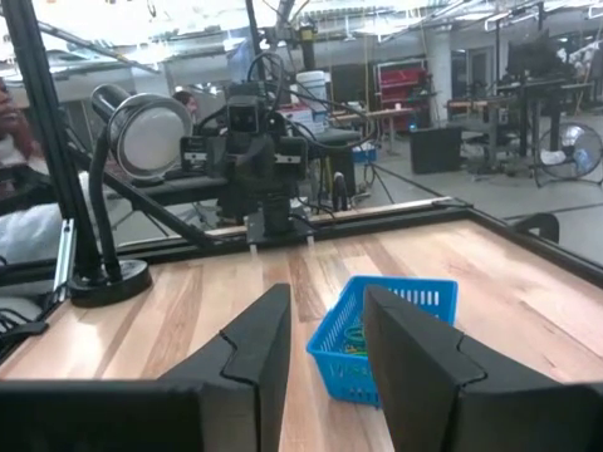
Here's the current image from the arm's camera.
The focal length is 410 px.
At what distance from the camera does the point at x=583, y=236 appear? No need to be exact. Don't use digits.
two hundred eighty centimetres
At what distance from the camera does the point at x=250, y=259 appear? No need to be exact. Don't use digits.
seventy-two centimetres
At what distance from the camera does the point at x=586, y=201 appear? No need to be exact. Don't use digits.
three hundred thirty-one centimetres
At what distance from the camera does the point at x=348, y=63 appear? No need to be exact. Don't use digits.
four hundred twenty-four centimetres
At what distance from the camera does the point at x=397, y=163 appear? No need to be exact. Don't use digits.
four hundred thirty-two centimetres
